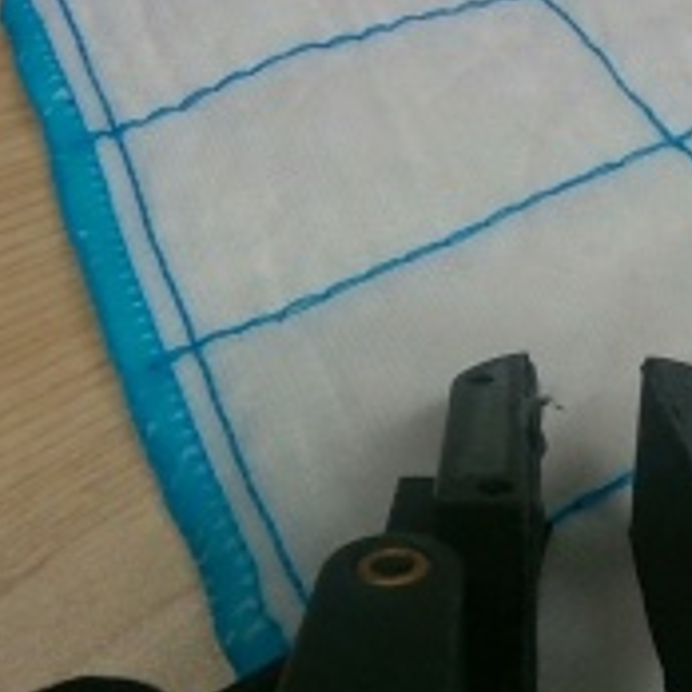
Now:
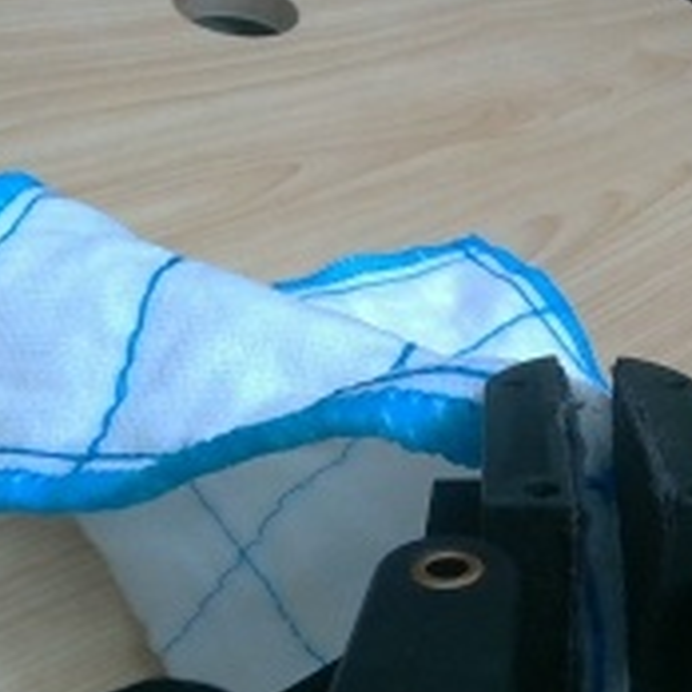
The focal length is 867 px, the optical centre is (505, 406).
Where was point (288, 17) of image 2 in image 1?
out of view
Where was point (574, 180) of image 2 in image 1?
out of view
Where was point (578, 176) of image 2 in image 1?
out of view
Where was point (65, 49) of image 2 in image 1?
out of view
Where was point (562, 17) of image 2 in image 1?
out of view
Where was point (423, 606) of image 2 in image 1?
on the gripper
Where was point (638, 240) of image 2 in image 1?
out of view
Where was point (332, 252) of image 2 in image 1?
out of view
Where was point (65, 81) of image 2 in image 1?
out of view
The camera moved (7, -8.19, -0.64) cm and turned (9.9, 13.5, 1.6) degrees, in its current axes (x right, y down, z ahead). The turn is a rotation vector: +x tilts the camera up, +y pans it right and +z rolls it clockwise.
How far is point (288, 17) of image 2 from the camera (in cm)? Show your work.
In image 1: out of view, so can't triangulate
Estimated depth: about 37.2 cm
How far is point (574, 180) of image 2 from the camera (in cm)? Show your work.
In image 1: out of view, so can't triangulate
Estimated depth: about 33.1 cm
